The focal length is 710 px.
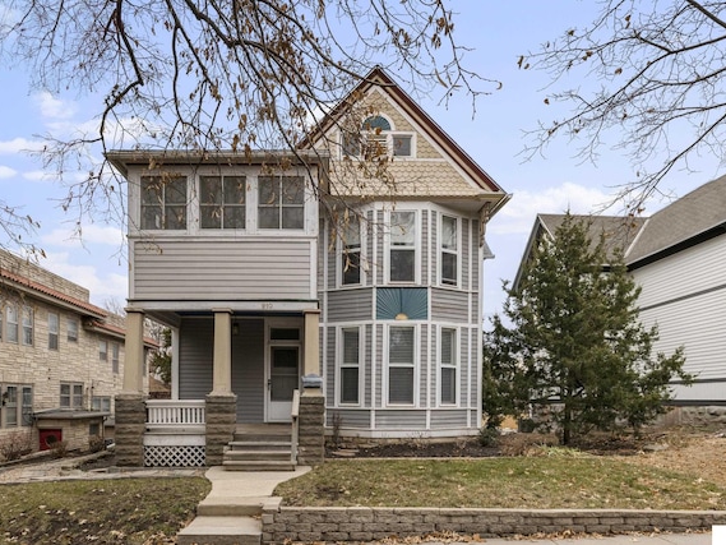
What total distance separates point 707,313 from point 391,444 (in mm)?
10489

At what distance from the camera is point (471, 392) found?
16650 millimetres

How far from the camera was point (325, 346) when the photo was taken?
1665 cm

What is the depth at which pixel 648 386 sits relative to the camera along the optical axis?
1575 cm

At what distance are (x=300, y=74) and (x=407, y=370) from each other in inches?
410

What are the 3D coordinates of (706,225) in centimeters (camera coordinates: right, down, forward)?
(967, -133, 1977)

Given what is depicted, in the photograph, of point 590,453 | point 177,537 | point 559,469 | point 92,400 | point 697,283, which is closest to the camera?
point 177,537

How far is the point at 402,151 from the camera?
16905 millimetres

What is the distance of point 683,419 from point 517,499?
12.9 metres

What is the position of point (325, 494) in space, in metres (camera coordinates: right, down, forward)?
(-0.51, 3.04, 9.73)

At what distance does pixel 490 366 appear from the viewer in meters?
16.5

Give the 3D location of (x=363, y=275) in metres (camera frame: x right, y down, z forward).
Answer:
(0.00, 0.06, 16.36)

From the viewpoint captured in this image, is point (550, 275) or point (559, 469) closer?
point (559, 469)

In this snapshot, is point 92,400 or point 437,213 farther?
point 92,400

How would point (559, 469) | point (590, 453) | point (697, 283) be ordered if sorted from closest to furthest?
1. point (559, 469)
2. point (590, 453)
3. point (697, 283)

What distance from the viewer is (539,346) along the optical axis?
16148 millimetres

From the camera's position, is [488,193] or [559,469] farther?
[488,193]

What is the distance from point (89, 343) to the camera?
2716 centimetres

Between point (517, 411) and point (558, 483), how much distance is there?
539 cm

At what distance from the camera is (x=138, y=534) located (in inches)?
342

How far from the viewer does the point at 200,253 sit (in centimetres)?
1389

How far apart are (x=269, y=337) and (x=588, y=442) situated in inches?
310

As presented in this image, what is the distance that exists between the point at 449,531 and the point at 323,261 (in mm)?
9232
